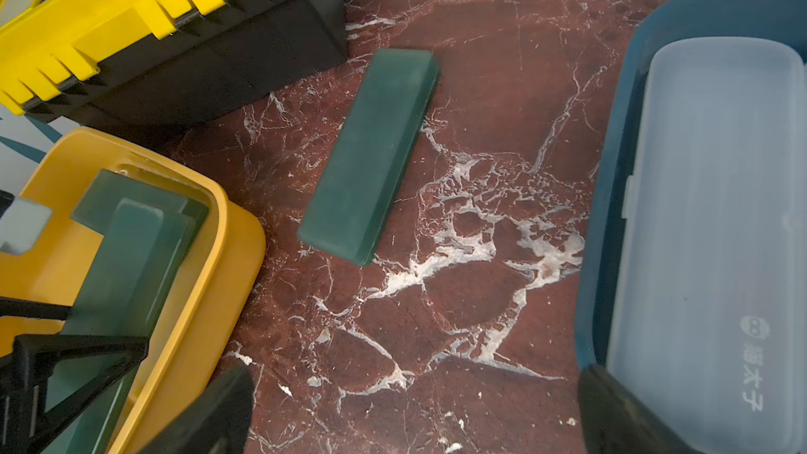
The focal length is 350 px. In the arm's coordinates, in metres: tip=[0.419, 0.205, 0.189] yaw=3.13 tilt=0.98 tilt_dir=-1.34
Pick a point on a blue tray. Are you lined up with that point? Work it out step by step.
Blue tray: at (802, 13)
Spot straight below the gripper: (497, 380)
Gap right in the image ≈ 0.198 m
Gap up in the image ≈ 0.174 m
Image right, in the arm's axes = (cos(yaw), sin(yaw)) = (cos(3.13), sin(3.13)) = (-1.000, 0.012)
Image up, in the arm's axes = (-sin(yaw), cos(yaw)) = (-0.012, -1.000)
Move = gap right × image right + gap up × image up = 0.198 × (-1.000, 0.012) + 0.174 × (-0.012, -1.000) = (-0.200, -0.172) m
Target = tip + move = (0.419, 0.205) + (-0.200, -0.172) = (0.219, 0.033) m
Length of the move = √((-0.200)² + (-0.172)²) = 0.264 m
Lined up (within 0.02 m)? 0.264 ≥ 0.02, so no
